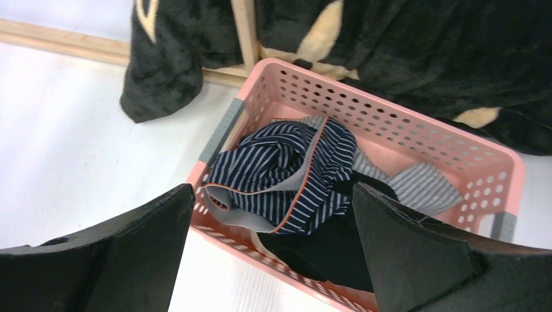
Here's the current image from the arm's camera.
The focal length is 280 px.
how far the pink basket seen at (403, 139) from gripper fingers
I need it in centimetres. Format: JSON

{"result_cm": 24.5}

